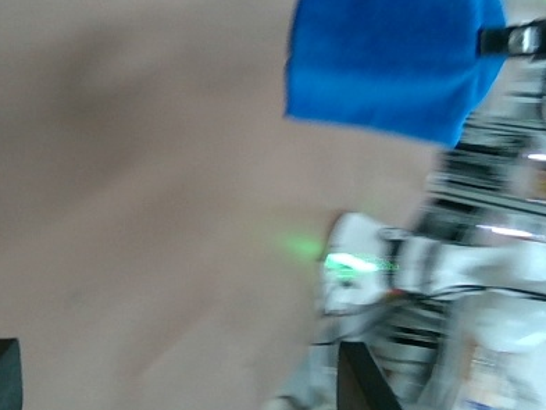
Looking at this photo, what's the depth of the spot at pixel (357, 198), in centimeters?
127.7 cm
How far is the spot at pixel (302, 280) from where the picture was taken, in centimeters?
110.8 cm
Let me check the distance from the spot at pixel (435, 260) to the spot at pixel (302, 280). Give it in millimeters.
316 mm
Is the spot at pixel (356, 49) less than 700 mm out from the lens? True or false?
true
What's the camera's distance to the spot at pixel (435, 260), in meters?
1.222 m
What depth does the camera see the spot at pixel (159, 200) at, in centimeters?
67.1 cm
